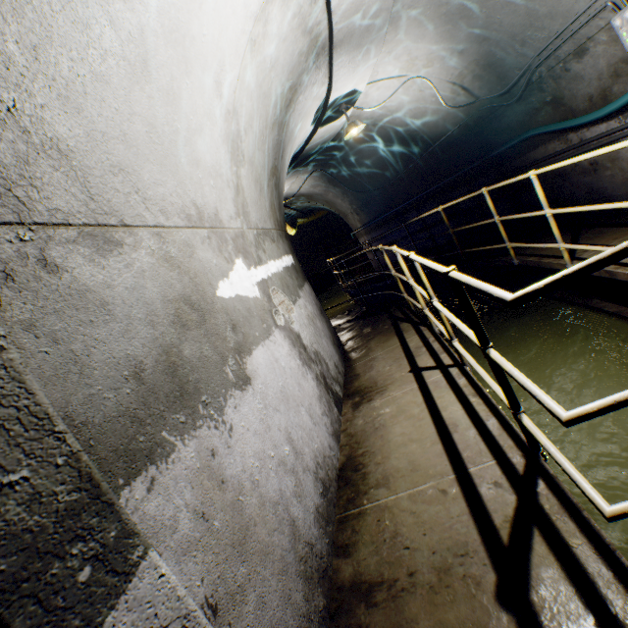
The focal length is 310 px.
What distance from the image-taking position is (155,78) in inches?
69.6

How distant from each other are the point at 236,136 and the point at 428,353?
3.10 m

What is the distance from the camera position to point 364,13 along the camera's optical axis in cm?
358

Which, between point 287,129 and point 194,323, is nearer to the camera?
point 194,323

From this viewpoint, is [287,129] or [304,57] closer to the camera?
[304,57]

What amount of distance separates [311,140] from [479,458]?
6.58 m

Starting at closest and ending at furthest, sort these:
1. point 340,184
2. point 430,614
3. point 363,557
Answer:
point 430,614 < point 363,557 < point 340,184

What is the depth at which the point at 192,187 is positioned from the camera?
2.20 m

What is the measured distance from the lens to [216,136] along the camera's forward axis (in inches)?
102

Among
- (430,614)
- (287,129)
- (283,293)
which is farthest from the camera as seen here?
(287,129)

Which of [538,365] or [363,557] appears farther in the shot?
[538,365]

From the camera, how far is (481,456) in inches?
81.7

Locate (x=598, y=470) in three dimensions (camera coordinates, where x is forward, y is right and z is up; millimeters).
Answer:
(2590, 2343, -1291)

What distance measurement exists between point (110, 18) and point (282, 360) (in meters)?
2.25

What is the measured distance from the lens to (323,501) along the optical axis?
2203 mm

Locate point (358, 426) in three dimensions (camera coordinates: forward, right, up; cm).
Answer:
(314, 45, -112)

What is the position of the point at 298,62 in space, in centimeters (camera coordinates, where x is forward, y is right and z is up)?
(373, -18, 299)

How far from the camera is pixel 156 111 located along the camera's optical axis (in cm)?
180

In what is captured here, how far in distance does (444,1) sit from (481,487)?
5.47 m

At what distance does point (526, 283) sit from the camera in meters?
5.55

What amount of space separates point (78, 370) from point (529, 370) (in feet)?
15.5

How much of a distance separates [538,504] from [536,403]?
2.33 meters

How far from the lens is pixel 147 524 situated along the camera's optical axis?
1037 millimetres
